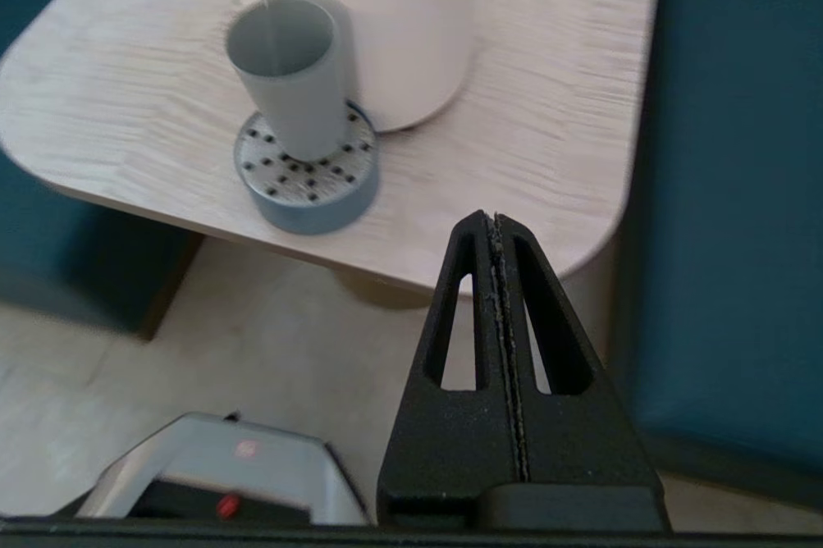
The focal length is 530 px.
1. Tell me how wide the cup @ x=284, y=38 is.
About 0.070m
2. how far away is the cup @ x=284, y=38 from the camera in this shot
About 0.382m
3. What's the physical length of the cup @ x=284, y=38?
About 0.117m
